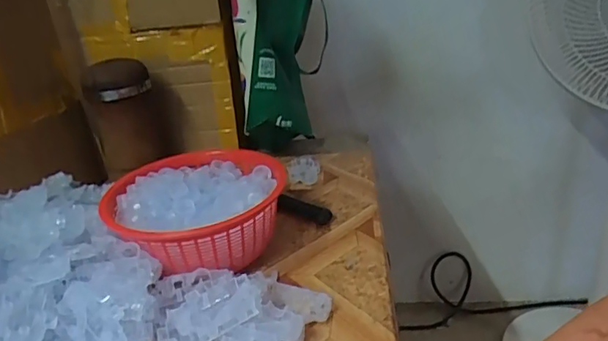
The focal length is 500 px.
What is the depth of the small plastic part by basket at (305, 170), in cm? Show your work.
Endpoints: (286, 168), (320, 168)
Physical size ≈ 5.1 cm
Apparent size = 320 - 286 = 34 px
Depth = focal length × physical size / apparent size = 500 × 5.1 / 34 = 75.0 cm
